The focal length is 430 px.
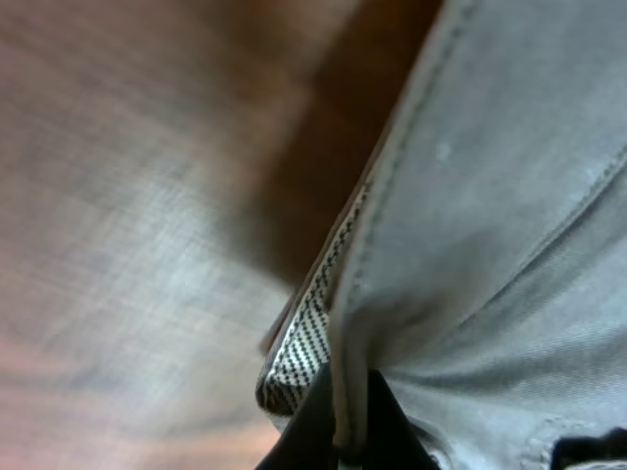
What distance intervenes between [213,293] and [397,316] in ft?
0.14

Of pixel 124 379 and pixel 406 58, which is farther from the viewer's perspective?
pixel 124 379

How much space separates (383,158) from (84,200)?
0.192 ft

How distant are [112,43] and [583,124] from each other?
85 mm

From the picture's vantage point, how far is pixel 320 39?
2.79 inches

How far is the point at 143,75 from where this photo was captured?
0.07 m

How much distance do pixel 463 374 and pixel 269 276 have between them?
2.22 inches

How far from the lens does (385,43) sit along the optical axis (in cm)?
7.1

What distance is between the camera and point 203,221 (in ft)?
0.29

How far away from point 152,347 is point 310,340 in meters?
0.04

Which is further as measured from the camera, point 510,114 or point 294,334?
point 294,334

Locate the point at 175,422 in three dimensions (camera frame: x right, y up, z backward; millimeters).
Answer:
(-38, -52, -121)

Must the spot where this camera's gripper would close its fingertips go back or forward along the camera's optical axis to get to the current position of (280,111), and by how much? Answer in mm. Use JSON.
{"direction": "back", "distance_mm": 18}

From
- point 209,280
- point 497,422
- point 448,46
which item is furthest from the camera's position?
point 497,422

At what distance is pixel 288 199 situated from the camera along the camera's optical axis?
3.38 inches

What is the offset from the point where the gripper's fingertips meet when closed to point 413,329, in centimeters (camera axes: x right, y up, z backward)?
(1.5, 1.2, -0.3)

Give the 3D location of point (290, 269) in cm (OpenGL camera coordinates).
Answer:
(-0.5, -0.8, -9.4)

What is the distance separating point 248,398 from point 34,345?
0.05 m

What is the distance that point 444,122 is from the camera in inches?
3.01

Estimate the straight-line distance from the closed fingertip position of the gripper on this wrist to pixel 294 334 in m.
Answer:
0.02

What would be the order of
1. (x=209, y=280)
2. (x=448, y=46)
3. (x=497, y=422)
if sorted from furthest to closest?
(x=497, y=422), (x=209, y=280), (x=448, y=46)

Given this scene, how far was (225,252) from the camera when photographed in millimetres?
92

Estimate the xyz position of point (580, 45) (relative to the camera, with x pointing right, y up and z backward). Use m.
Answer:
(0.047, 0.033, -0.069)

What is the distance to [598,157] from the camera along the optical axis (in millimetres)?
79

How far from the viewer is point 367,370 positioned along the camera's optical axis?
0.290 feet

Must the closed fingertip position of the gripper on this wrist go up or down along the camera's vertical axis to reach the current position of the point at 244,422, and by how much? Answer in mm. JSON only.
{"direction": "down", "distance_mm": 19}

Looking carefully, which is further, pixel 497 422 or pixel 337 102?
pixel 497 422
